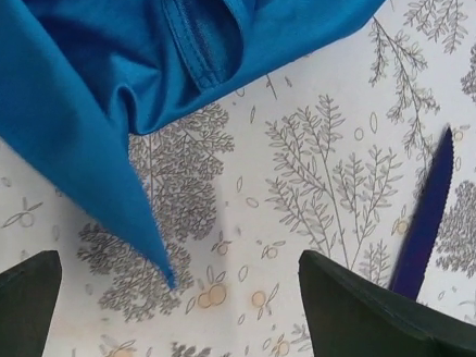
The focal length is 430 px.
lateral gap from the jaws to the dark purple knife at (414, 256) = 13.9 cm to the right
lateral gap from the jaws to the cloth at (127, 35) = 2.5 cm to the left
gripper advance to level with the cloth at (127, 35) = 11.2 cm
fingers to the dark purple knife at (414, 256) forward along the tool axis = 5.8 cm
